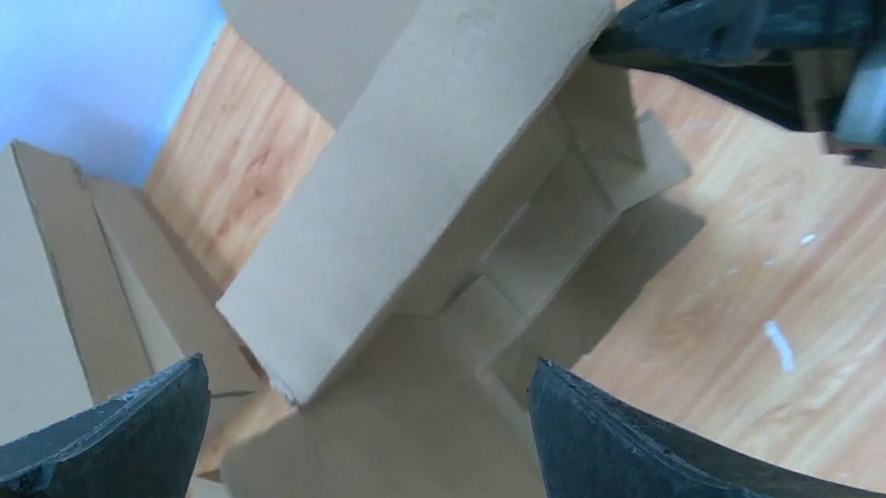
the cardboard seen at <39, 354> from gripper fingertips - 37.3 centimeters
